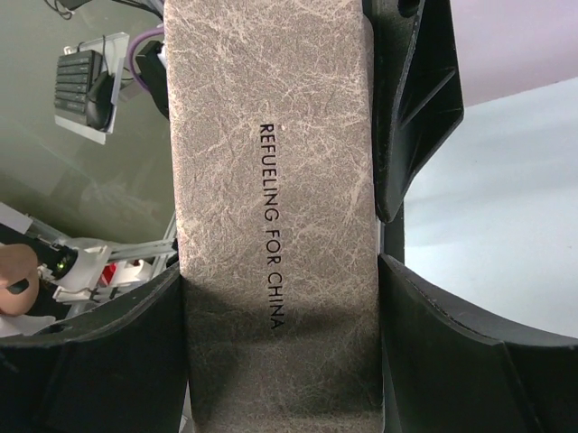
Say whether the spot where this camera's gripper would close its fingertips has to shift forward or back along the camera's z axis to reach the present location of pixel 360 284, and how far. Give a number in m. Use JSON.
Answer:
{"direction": "back", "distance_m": 0.032}

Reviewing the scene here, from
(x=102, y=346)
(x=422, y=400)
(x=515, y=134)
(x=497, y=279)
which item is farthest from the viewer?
(x=515, y=134)

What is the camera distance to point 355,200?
0.12 m

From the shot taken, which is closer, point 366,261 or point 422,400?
point 422,400

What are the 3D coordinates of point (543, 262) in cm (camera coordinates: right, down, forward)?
(33.3, 5.8, 46.5)

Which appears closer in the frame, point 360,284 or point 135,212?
point 360,284

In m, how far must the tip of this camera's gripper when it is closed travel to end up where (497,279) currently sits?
0.44

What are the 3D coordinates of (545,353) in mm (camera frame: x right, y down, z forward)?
(33, 17, 45)

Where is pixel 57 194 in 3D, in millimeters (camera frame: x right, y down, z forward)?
(-1257, -130, 1863)

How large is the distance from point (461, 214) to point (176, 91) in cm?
54.5

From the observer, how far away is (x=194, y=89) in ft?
0.37

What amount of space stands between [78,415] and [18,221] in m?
1.99

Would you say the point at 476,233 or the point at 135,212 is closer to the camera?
the point at 476,233

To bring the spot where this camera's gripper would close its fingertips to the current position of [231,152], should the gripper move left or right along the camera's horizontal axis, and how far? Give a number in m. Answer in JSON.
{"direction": "left", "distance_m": 0.019}

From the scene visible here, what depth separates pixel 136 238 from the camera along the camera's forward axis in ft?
7.21

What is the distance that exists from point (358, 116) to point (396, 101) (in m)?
0.02

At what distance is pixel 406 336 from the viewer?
9.6 centimetres

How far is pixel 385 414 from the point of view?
4.68 inches

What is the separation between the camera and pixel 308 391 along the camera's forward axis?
117 millimetres

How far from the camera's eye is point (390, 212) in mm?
138

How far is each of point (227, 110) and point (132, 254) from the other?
37.85 inches

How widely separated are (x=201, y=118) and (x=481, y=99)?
0.76m

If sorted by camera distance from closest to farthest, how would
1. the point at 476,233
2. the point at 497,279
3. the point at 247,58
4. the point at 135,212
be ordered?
the point at 247,58 → the point at 497,279 → the point at 476,233 → the point at 135,212

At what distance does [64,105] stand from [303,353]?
0.89 meters

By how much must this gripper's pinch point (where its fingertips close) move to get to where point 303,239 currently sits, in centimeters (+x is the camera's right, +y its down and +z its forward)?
(0.5, -1.0, -3.3)

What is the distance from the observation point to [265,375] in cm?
11.6

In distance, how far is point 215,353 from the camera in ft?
0.38
